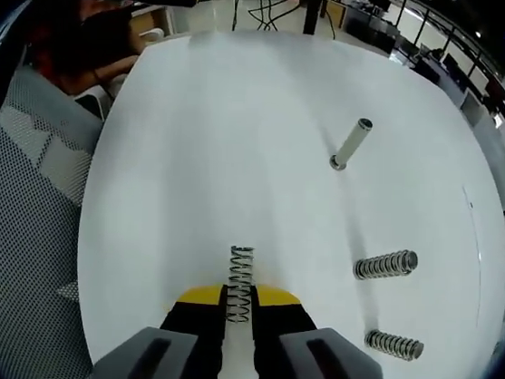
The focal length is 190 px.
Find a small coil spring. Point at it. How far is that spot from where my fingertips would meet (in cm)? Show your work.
Where the fingertips would meet: pixel (240, 289), depth ≈ 12.5 cm
Small coil spring: pixel (238, 311), depth ≈ 10.6 cm
Ahead = object depth - fingertip depth = 10.6 - 12.5 = -1.9 cm
Right of the fingertips ≈ -0.2 cm
Down from the fingertips ≈ 0.7 cm
Straight-line distance = sqrt(ahead^2 + right^2 + down^2) = sqrt((-1.9)^2 + (-0.2)^2 + 0.7^2) = 2.0 cm
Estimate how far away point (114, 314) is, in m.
0.113
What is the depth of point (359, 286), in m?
0.119
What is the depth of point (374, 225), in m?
0.137
